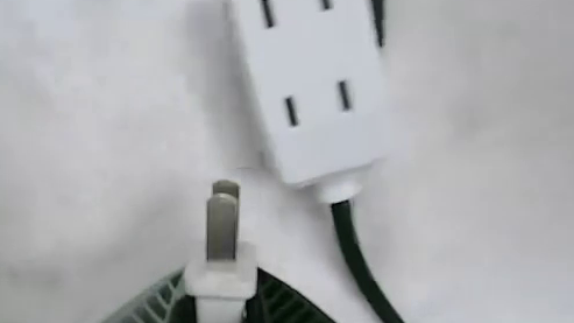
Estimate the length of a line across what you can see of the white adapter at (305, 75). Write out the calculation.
Real size ≈ 3.2 cm
Edges: (248, 84), (380, 64)
Size in the image = √((380 - 248)² + (84 - 64)²) = 134 px
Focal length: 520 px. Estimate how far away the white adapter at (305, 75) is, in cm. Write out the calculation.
Distance = focal length · real size / size in the image = 520 · 3.2 / 134 = 12.4 cm
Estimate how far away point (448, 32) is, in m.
0.139
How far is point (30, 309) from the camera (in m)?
0.172
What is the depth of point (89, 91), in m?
0.152
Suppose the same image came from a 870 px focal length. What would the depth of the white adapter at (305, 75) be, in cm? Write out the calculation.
Distance = focal length · real size / size in the image = 870 · 3.2 / 134 = 20.8 cm
